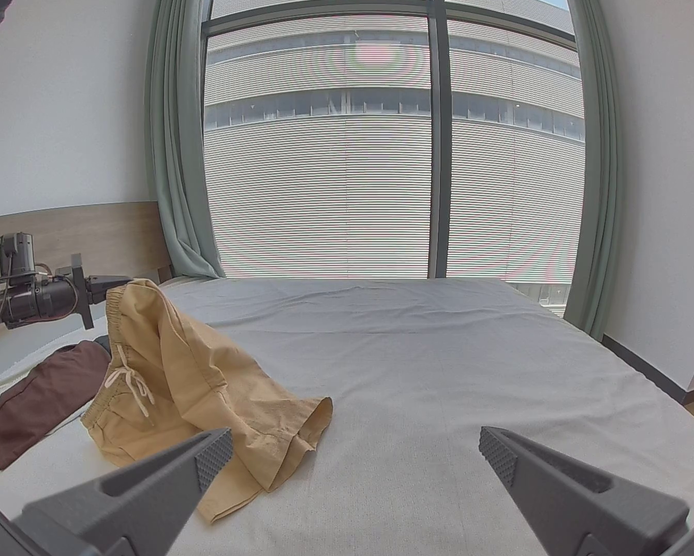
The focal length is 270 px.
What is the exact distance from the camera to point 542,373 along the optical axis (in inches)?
21.06

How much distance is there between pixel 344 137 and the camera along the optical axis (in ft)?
4.648

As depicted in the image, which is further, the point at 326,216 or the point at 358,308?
the point at 326,216

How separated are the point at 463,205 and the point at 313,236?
86.5 cm

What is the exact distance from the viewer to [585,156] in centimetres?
119.7

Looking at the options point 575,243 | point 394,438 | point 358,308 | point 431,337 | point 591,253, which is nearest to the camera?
point 394,438

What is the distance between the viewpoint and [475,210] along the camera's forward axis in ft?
4.545

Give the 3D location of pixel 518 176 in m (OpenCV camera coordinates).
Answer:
(0.974, -0.594, 1.321)

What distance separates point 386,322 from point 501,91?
57.91 inches

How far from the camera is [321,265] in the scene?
157.6cm

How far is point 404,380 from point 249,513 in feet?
1.312

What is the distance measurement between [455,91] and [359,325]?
1.364 meters

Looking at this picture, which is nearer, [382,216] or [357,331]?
[357,331]

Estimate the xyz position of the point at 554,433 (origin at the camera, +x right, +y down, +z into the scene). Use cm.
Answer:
(36.6, 27.0, 34.9)

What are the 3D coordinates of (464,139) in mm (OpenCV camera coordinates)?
(632, -764, 1303)

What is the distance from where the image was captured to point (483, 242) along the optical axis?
1.423 m

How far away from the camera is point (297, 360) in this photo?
25.76 inches

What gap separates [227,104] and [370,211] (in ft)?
3.501

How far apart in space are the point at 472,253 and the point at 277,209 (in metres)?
1.141

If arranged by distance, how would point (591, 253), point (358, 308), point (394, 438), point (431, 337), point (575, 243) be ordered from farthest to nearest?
point (575, 243) → point (591, 253) → point (358, 308) → point (431, 337) → point (394, 438)

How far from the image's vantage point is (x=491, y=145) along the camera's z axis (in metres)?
1.299

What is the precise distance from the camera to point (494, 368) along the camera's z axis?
0.579 metres
